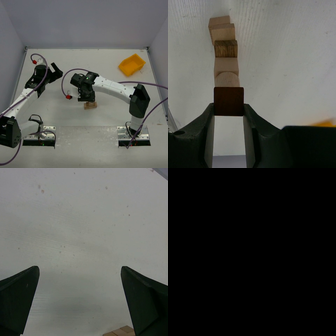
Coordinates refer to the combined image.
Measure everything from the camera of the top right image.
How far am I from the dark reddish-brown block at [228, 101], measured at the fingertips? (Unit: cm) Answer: Estimated at 1.6 centimeters.
